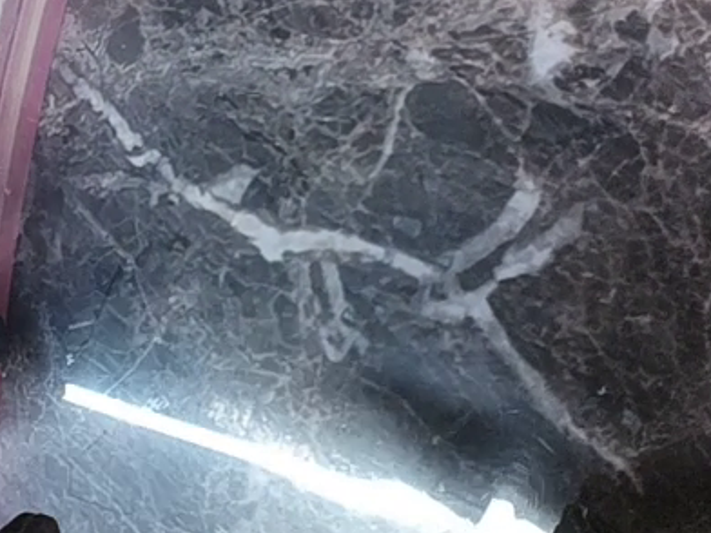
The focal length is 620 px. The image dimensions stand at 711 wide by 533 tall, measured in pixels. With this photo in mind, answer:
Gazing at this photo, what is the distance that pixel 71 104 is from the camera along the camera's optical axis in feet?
0.56

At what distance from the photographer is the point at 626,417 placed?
3.86 inches

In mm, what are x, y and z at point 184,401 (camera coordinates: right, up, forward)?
(-43, -34, 150)

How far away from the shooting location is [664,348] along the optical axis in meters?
0.10

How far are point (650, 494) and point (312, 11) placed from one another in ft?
0.38

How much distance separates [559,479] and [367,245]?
0.190 feet

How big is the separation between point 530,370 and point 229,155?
0.265 ft

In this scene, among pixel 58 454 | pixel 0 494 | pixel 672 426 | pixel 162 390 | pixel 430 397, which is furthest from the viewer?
pixel 0 494

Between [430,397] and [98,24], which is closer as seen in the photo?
[430,397]

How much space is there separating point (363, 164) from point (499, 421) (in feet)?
0.18

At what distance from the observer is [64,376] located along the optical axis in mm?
177

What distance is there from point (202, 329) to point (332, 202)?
0.05m

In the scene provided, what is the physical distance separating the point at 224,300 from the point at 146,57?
2.72 inches

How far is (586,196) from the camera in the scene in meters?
0.10

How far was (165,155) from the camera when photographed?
0.489 feet

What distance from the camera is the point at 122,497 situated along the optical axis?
0.17 metres

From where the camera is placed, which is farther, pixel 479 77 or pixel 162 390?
pixel 162 390

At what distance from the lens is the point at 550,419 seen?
105 mm

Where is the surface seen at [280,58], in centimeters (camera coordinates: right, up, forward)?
(-1.6, 4.5, 13.0)

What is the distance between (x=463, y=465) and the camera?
0.372ft

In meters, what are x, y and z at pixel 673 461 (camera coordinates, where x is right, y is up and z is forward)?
(0.055, -0.033, 0.094)

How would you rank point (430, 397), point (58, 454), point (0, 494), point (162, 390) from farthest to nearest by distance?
point (0, 494), point (58, 454), point (162, 390), point (430, 397)

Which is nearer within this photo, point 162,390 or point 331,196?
point 331,196
